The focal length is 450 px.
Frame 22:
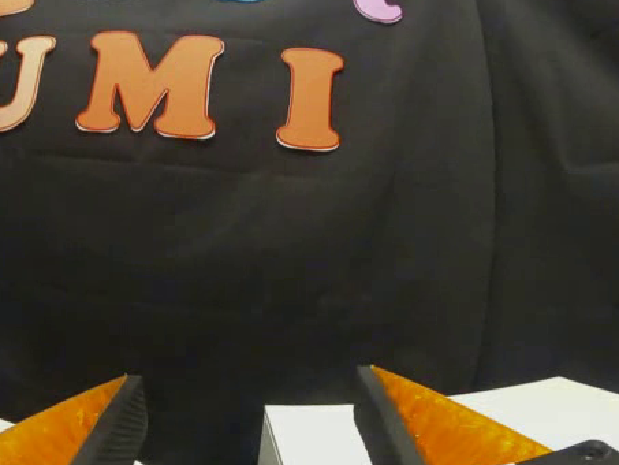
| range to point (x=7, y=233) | 1.10 m. |
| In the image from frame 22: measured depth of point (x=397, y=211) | 1.24 m. |
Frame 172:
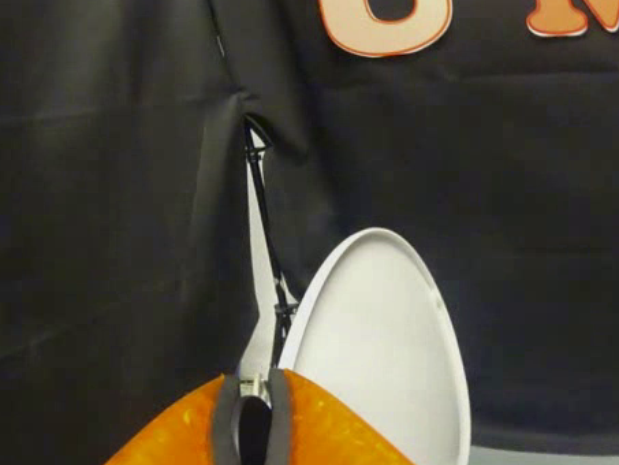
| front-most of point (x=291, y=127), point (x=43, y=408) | Point (x=43, y=408). |
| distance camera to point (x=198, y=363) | 1.02 m. |
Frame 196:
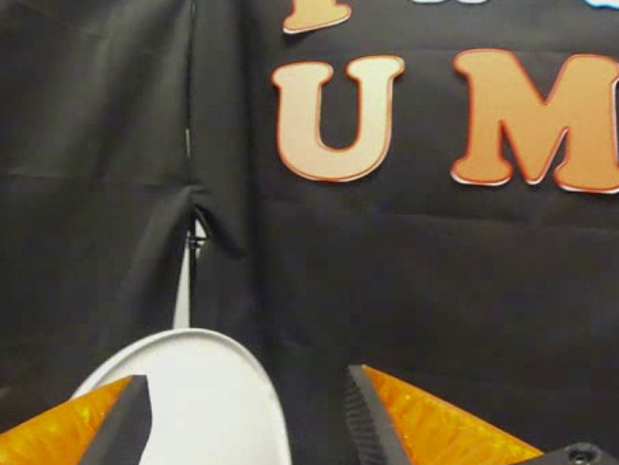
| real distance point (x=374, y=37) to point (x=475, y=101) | 0.32 m. |
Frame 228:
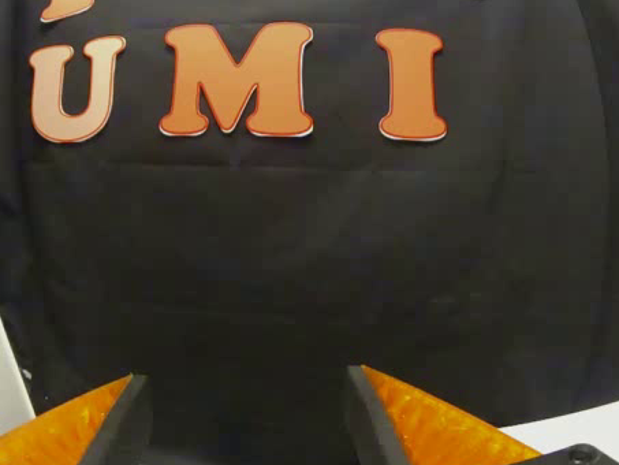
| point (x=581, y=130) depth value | 1.03 m. |
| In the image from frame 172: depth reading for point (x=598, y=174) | 0.79 m. |
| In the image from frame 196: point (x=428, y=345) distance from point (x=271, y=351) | 0.49 m. |
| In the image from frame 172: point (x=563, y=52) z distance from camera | 0.73 m. |
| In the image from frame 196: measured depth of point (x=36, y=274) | 0.84 m. |
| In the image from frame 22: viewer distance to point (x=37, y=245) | 1.11 m. |
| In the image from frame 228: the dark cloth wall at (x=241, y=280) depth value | 1.13 m. |
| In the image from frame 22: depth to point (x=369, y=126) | 1.21 m. |
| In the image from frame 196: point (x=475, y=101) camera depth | 0.91 m. |
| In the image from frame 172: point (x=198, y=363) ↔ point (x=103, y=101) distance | 0.71 m. |
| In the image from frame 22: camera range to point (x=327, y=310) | 1.22 m. |
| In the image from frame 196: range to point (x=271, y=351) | 1.28 m. |
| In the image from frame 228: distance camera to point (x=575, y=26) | 1.00 m. |
